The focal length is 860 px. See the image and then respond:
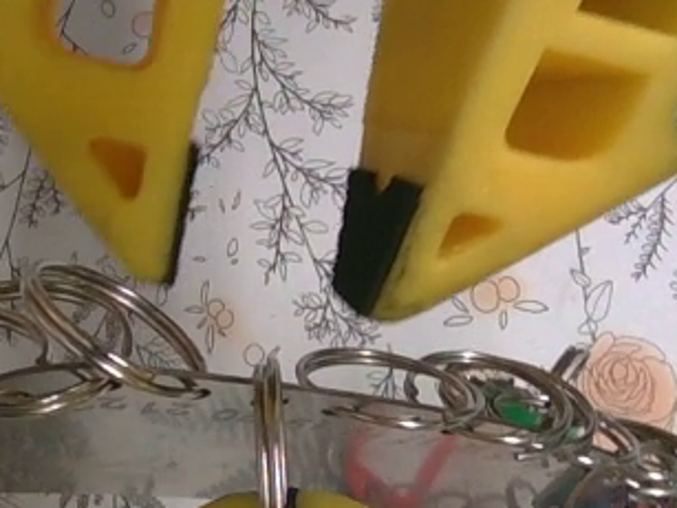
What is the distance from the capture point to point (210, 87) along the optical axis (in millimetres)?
254

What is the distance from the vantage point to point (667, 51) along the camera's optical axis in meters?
0.076

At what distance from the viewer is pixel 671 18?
7.6cm

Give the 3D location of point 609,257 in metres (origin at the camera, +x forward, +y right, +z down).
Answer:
(0.240, 0.073, 0.001)

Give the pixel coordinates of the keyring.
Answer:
(104, 462)

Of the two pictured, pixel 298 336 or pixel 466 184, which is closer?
pixel 466 184

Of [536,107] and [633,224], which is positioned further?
[633,224]

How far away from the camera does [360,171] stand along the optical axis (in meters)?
0.099

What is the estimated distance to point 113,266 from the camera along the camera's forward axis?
0.237m

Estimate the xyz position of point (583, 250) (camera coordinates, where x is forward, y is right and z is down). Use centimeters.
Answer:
(24.0, 6.6, -0.1)

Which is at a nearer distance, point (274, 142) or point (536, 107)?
point (536, 107)

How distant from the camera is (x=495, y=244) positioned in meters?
0.084

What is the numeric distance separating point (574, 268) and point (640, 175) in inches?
6.33

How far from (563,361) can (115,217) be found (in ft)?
0.540

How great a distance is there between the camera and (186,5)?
0.221ft

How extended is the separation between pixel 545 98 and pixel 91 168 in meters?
0.045

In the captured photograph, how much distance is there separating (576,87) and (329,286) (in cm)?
15.7

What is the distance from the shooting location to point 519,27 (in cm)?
7.2
